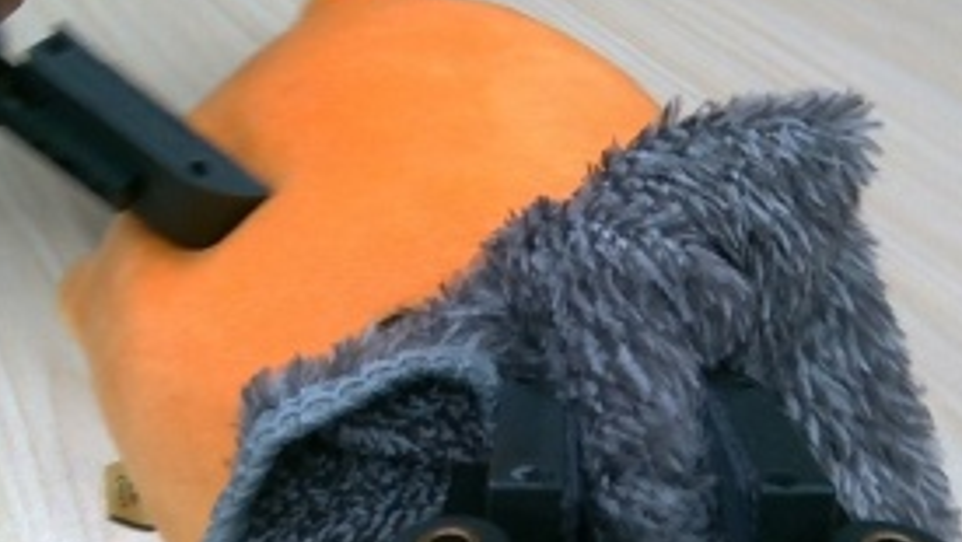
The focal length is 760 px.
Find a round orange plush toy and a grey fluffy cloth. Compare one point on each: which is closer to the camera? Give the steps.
Round orange plush toy: at (421, 113), depth ≈ 13.4 cm
Grey fluffy cloth: at (680, 274), depth ≈ 8.8 cm
Comparison: 8.8 < 13.4
Closer to the camera: grey fluffy cloth
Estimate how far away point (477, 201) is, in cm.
12.8
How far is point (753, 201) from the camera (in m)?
0.092
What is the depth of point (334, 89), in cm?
13.7
